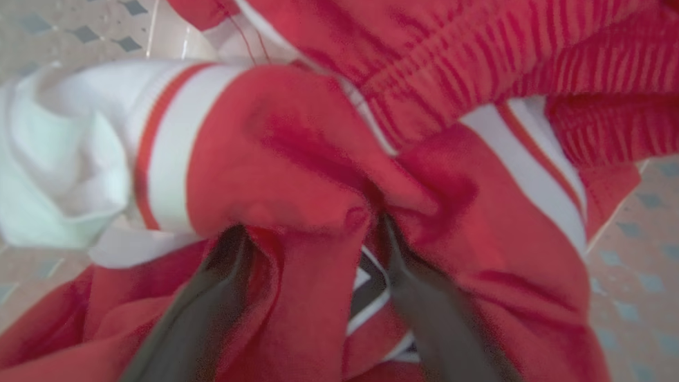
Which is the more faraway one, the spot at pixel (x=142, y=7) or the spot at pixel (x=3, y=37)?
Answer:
The spot at pixel (x=142, y=7) is further away.
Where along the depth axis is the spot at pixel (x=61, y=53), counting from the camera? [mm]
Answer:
That's 108 mm.
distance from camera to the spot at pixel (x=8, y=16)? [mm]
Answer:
Depth: 88 mm.
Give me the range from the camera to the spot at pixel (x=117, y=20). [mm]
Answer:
I'd say 122 mm.
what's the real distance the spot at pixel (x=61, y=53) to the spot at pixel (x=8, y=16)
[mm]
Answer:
Around 19 mm.
